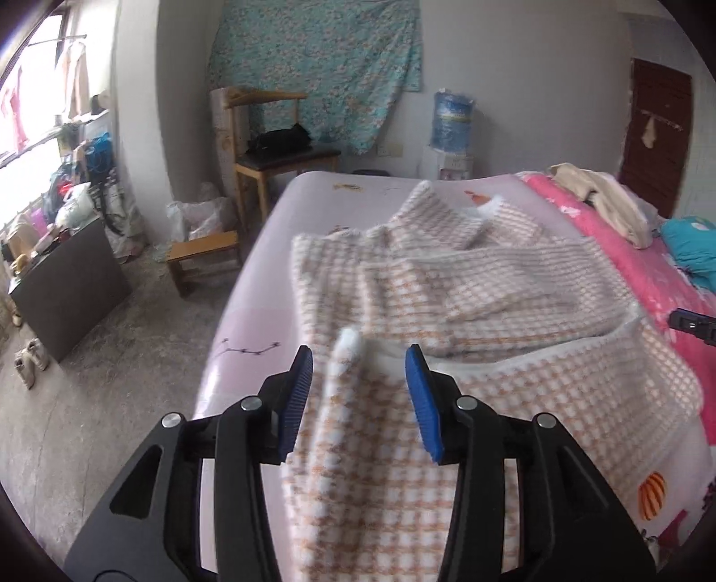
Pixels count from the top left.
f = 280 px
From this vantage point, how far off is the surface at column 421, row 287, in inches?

9.7 in

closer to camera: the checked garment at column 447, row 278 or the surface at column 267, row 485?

the surface at column 267, row 485

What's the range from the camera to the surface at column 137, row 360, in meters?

0.698 m

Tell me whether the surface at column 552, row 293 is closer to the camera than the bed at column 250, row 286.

yes

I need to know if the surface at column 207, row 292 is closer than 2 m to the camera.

yes

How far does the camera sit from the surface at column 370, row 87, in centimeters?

139.1 cm

